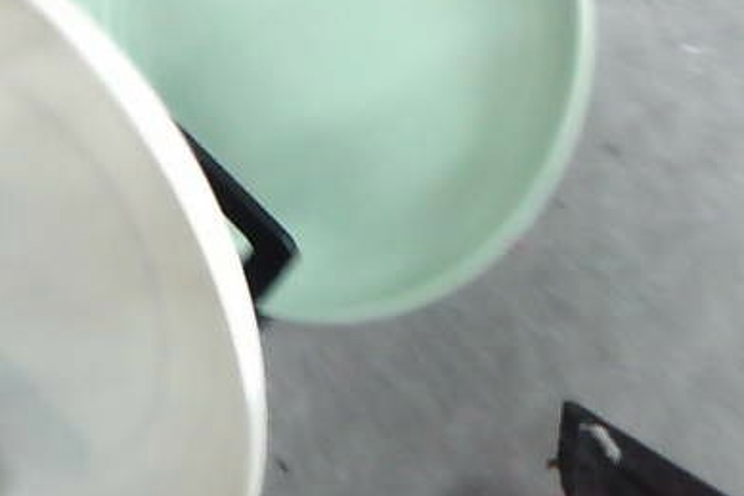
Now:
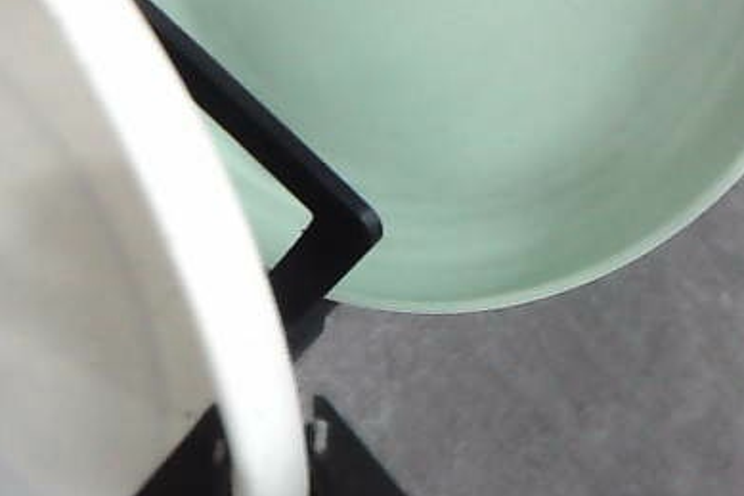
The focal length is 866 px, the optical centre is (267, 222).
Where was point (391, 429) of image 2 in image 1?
[305, 419]
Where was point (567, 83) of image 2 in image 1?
[425, 157]
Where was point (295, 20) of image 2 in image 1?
[239, 109]
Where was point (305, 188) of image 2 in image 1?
[244, 221]
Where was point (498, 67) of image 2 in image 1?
[380, 146]
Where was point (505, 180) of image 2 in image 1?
[385, 224]
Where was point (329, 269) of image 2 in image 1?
[260, 281]
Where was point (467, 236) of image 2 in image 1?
[359, 264]
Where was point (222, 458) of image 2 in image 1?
on the gripper
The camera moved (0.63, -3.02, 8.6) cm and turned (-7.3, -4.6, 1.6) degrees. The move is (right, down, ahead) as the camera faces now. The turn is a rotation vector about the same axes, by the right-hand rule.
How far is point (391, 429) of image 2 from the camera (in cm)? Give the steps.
In image 1: (305, 419)
Lens distortion: small
With the camera's turn undone = (305, 419) rotated by (7.3, 4.6, -1.6) degrees = (378, 304)
Parallax in y = 304 - 429 = -125 px
Pixels from centre = 304 - 222 = 82 px
Depth = (focal length * move down - pixels from centre * move ahead) / parallax = (866 * (-3.02) - 82 * 8.6) / (-125) = (-2615.32 - 705.2) / (-125) = -3320.52 / (-125) = 26.6 cm
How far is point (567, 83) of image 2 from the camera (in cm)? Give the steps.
In image 1: (425, 157)
Lens distortion: small
With the camera's turn undone = (425, 157) rotated by (7.3, 4.6, -1.6) degrees = (498, 36)
Parallax in x = 498 - 567 = -69 px
Pixels from centre = 498 - 267 = 231 px
Depth = (focal length * move right - pixels from centre * move ahead) / parallax = (866 * 0.63 - 231 * 8.6) / (-69) = (545.58 - 1986.6) / (-69) = -1441.02 / (-69) = 20.9 cm
